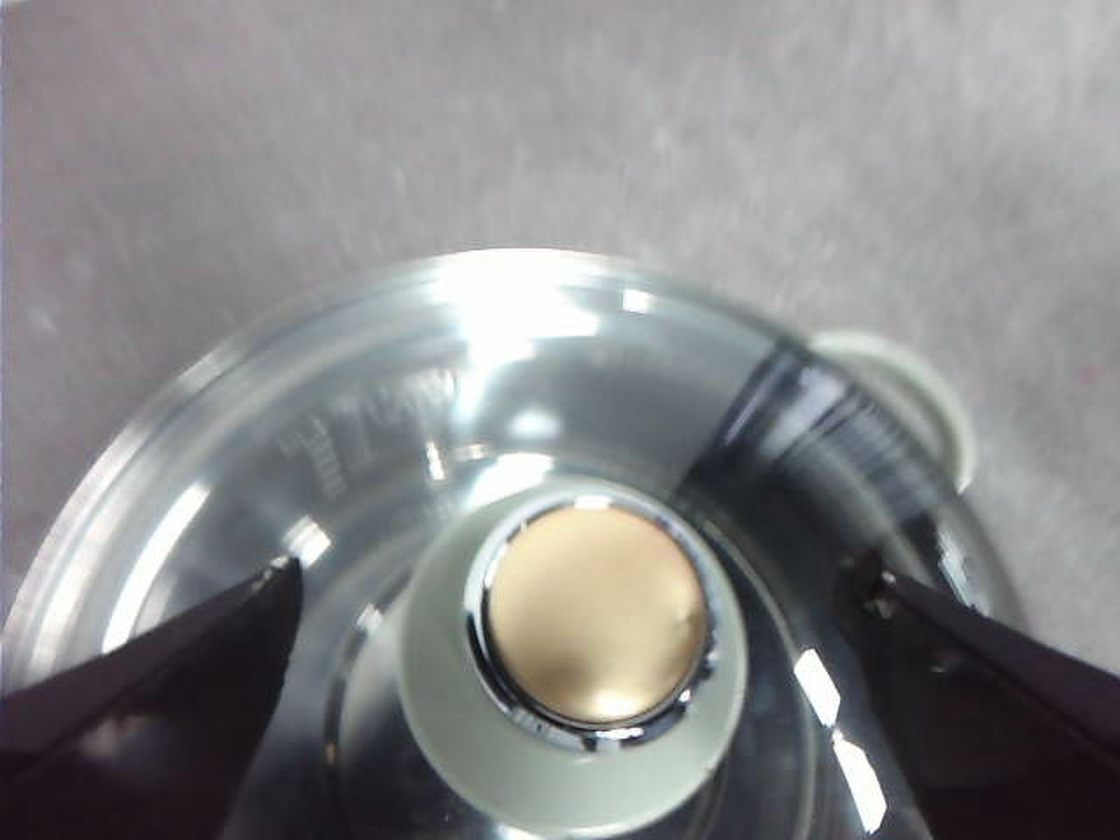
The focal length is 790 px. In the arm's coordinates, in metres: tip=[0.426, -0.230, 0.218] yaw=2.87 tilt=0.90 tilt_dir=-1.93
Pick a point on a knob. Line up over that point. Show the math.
Knob: pixel (587, 744)
Spot straight below the gripper: (567, 598)
Error right in the image ≈ 0.004 m
Error up in the image ≈ -0.023 m
Image right, in the arm's axes = (cos(yaw), sin(yaw)) = (cos(2.87), sin(2.87)) = (-0.963, 0.268)
Image up, in the arm's axes = (-sin(yaw), cos(yaw)) = (-0.268, -0.963)
Move = error right * image right + error up * image up = 0.004 * (-0.963, 0.268) + (-0.023) * (-0.268, -0.963) = (0.002, 0.023) m
Target = tip + move = (0.426, -0.230) + (0.002, 0.023) = (0.428, -0.207) m
Distance to move = sqrt(0.002^2 + 0.023^2) = 0.023 m
Lined up already (within 0.02 m)? 0.023 >= 0.02, so no
